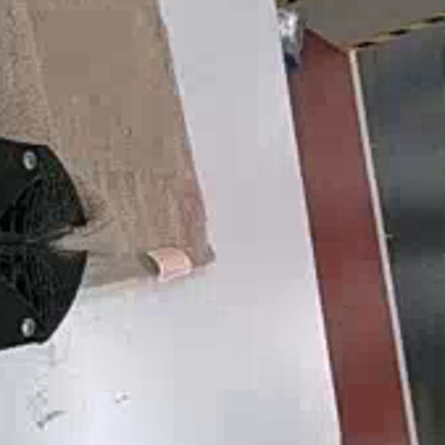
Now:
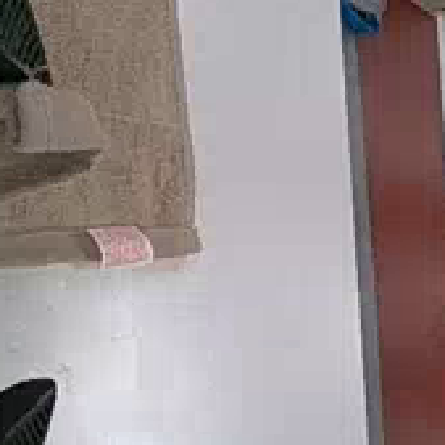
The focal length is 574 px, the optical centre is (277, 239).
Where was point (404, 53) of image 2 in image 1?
[323, 88]
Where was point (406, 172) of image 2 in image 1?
[335, 196]
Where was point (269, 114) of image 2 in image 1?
[246, 144]
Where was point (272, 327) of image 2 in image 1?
[262, 307]
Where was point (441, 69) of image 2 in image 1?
[357, 100]
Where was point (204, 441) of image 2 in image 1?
[224, 390]
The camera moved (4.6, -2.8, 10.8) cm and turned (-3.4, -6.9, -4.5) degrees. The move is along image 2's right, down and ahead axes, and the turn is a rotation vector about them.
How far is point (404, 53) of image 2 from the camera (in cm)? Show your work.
In image 1: (323, 88)
Lens distortion: small
Corrected for the turn = (323, 88) rotated by (3.4, 6.9, 4.5) degrees = (409, 55)
Shift in x = 409 - 404 = 5 px, too small to triangulate
Estimated depth ≈ 259.3 cm
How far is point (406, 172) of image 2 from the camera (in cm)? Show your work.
In image 1: (335, 196)
Lens distortion: small
Corrected for the turn = (335, 196) rotated by (3.4, 6.9, 4.5) degrees = (411, 168)
Shift in x = 411 - 406 = 5 px, too small to triangulate
Estimated depth ≈ 253.6 cm
